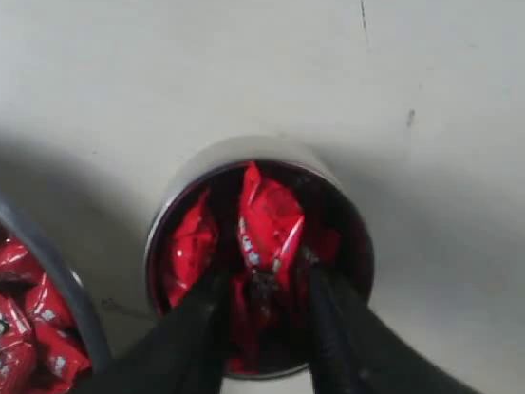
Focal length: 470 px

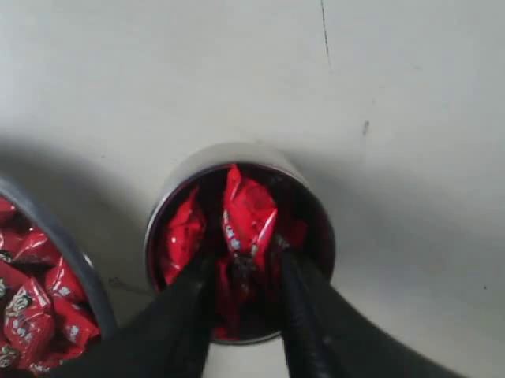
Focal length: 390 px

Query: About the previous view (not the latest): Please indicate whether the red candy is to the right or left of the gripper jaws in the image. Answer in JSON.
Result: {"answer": "left"}
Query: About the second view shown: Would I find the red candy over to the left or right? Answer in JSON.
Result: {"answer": "left"}
